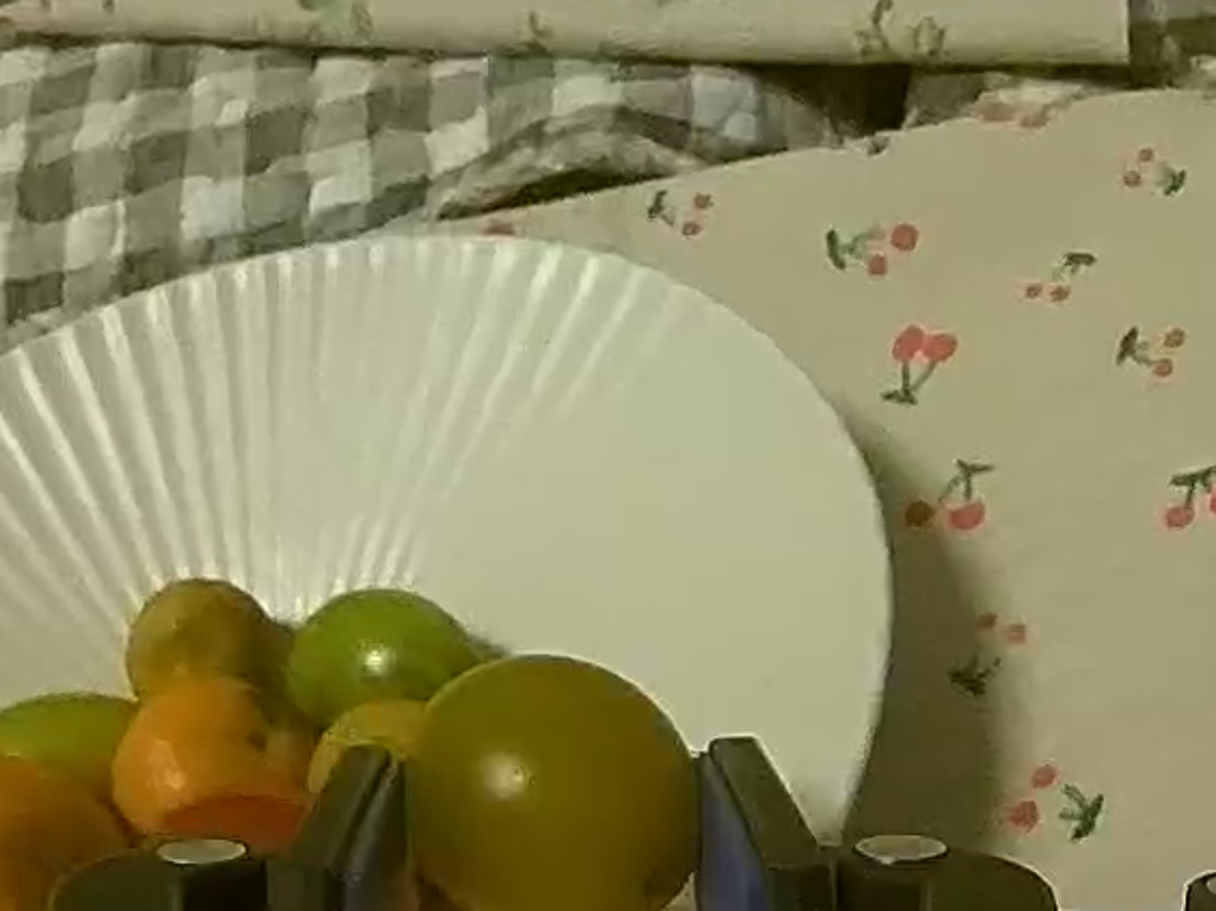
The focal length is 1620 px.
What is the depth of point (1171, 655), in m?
0.217
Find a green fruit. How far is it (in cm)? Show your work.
Position in the image: (379, 640)
Edges: (286, 671), (460, 628)
Apparent size = sqrt((460 - 286)^2 + (671 - 628)^2) = 179 px
Real size: about 2.8 cm
Distance = focal length * real size / apparent size = 1620 * 2.8 / 179 = 25.3 cm
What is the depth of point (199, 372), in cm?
30.7
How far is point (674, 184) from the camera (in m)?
0.331
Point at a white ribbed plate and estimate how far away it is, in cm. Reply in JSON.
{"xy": [558, 445], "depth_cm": 27.0}
